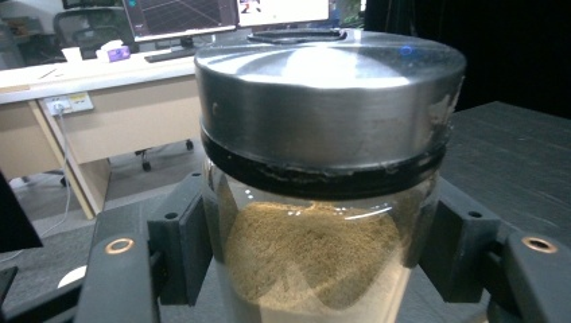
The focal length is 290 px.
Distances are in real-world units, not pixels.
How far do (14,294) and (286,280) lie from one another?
1648 millimetres

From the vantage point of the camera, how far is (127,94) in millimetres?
1430

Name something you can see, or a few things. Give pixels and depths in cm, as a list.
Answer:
- jar (323, 167): 5.5 cm

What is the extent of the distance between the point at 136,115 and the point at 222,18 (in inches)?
35.52

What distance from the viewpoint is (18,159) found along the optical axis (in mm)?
1386

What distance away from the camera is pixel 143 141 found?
156.1cm

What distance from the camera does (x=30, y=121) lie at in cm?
132.5

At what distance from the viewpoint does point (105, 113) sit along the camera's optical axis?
56.34 inches

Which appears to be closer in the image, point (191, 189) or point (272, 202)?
point (272, 202)

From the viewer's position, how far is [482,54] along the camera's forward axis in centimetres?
115.5

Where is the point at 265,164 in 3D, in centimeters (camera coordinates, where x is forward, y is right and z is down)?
(5.7, -0.3, 0.1)

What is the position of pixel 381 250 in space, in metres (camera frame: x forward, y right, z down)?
(0.064, 0.022, 0.020)

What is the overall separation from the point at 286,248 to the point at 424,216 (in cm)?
3.3

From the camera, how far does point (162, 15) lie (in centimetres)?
178.9

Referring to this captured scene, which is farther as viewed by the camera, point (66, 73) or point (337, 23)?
point (337, 23)

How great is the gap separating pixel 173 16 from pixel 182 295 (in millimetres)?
2083

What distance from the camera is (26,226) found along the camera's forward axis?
1036 millimetres

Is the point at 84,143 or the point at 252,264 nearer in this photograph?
the point at 252,264
